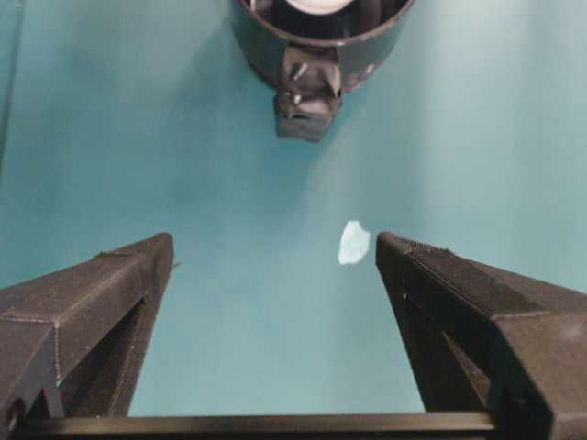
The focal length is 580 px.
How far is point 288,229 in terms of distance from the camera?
0.239 meters

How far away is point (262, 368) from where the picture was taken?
0.230 metres

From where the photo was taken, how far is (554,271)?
0.238 metres

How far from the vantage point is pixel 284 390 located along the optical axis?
229 mm

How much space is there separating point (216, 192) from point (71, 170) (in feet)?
0.200

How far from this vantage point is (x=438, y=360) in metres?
0.133

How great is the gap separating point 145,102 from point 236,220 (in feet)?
0.210

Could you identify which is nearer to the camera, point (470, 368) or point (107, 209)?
point (470, 368)

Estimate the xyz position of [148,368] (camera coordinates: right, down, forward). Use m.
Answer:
(-0.053, 0.060, 0.230)

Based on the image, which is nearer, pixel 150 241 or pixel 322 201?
pixel 150 241

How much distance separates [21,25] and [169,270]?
154 millimetres

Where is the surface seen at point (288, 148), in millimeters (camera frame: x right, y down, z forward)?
(2, -28, 245)

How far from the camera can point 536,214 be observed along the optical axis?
0.792 ft

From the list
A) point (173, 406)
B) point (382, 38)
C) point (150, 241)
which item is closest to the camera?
point (150, 241)

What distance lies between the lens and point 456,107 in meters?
0.248

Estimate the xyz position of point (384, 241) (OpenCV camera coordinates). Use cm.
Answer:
(2.8, 0.7, 15.8)

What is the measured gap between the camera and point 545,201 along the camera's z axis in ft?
0.795

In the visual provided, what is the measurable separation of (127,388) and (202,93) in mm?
149

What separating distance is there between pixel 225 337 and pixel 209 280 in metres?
0.024

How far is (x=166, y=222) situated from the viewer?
239mm

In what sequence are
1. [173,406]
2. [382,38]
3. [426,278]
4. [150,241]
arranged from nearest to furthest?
[426,278], [150,241], [382,38], [173,406]

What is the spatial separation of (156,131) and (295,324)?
9.9 cm

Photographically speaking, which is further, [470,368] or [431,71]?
[431,71]
